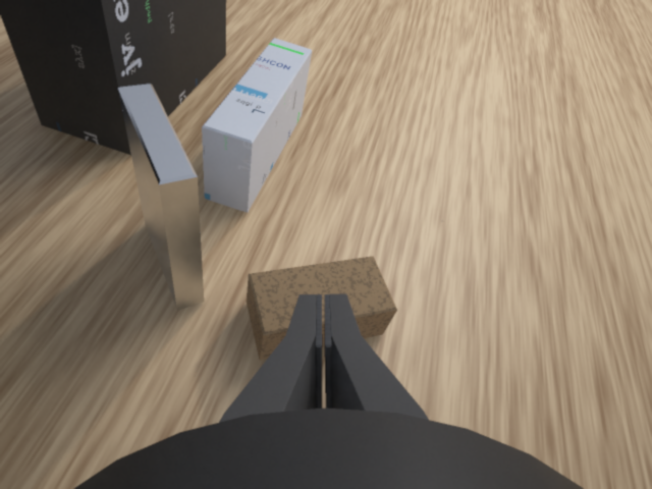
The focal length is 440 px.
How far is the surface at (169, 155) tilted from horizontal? ~0 degrees
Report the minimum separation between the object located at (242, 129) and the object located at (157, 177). ~2 cm
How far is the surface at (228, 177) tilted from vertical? ~0 degrees
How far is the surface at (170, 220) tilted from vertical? ~0 degrees
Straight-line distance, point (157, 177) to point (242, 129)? ~7 cm
